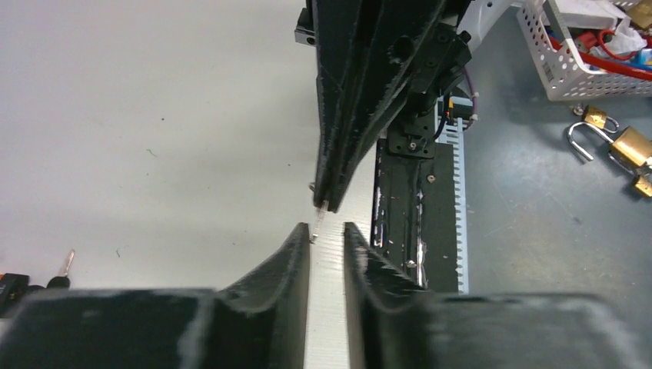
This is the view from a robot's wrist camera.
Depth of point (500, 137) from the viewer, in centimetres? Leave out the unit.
51.4

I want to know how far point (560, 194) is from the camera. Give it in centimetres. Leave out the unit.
48.9

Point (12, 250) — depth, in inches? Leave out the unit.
15.2

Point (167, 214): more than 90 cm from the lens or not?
No

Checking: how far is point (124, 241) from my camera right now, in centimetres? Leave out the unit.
40.4

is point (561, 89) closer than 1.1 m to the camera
Yes

